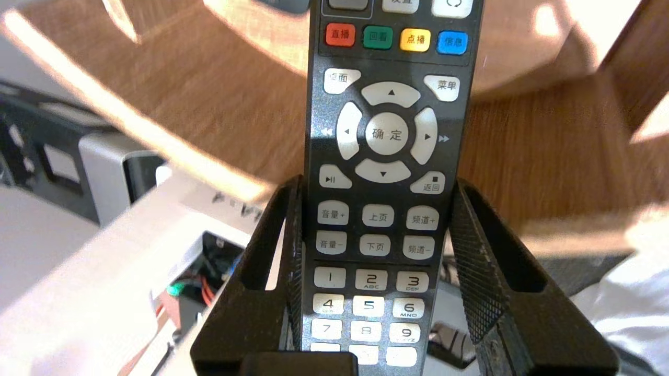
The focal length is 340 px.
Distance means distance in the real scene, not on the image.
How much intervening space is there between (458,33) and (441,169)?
4.1 centimetres

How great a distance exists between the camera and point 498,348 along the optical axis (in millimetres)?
75

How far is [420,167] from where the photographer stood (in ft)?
0.36

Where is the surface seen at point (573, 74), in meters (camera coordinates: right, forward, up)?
(0.135, 0.189, 0.066)

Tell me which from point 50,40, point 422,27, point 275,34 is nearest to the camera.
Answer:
point 422,27

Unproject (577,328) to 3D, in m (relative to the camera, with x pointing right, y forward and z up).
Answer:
(0.049, 0.067, -0.028)

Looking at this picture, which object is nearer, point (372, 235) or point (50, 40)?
point (372, 235)

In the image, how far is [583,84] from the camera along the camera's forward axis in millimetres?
185

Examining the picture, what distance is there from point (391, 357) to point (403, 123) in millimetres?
87

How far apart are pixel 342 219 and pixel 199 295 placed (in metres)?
0.37

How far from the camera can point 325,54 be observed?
10.1 centimetres

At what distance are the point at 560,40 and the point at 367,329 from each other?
182 millimetres

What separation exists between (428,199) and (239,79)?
16.6 cm

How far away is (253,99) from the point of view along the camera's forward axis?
8.65 inches

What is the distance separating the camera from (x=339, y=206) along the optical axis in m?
0.11

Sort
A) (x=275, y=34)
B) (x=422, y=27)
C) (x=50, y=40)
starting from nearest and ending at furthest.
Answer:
1. (x=422, y=27)
2. (x=50, y=40)
3. (x=275, y=34)

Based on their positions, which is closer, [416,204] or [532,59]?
[416,204]

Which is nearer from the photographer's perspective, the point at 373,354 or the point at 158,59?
the point at 373,354

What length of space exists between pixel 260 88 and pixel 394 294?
0.17 m

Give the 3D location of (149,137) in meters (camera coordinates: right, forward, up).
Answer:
(-0.105, 0.190, 0.030)

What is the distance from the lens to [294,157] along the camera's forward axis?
0.20 meters

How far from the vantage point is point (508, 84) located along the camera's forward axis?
20.6 cm

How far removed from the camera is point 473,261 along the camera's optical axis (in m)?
0.09
